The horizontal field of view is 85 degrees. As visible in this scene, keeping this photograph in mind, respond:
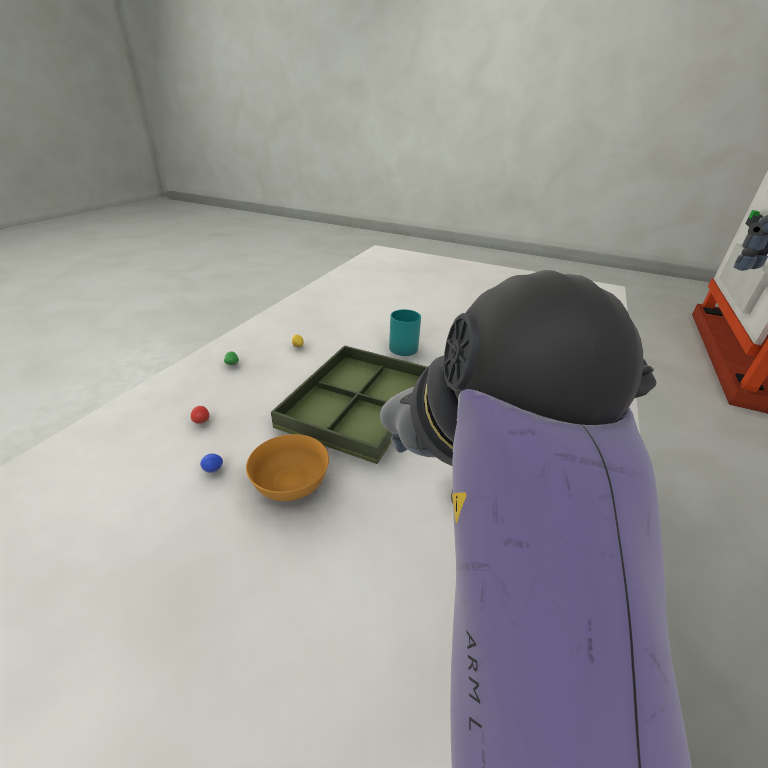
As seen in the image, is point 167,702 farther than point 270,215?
No

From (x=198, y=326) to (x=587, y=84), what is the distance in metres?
3.689

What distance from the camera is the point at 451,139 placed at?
4105 millimetres

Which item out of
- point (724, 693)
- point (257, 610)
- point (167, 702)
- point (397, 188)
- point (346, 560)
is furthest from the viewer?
point (397, 188)

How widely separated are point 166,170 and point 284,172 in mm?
1957

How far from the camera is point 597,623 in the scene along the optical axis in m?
0.110

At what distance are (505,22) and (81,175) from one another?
483.2cm

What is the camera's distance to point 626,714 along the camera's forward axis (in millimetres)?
105

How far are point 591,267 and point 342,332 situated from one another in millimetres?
3733

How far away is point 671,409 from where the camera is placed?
212.5 centimetres

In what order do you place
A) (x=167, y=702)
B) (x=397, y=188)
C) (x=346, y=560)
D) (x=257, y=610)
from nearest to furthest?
(x=167, y=702) → (x=257, y=610) → (x=346, y=560) → (x=397, y=188)

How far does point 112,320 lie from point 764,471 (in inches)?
142.29

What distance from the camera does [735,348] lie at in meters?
2.507

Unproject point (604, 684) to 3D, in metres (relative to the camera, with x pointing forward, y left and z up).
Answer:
(0.107, -0.057, -0.077)

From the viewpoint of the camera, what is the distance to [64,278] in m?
3.284

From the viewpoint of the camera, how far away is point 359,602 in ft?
1.565

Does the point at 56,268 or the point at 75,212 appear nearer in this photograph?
the point at 56,268

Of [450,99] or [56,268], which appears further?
[450,99]

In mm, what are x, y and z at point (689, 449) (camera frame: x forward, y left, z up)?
(1878, -1378, -295)

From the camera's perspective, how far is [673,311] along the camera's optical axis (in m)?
3.163

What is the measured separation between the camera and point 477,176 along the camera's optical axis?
13.704ft

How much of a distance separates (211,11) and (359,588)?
19.752 ft

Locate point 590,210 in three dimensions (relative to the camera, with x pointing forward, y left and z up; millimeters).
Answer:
(3930, -1948, 1637)
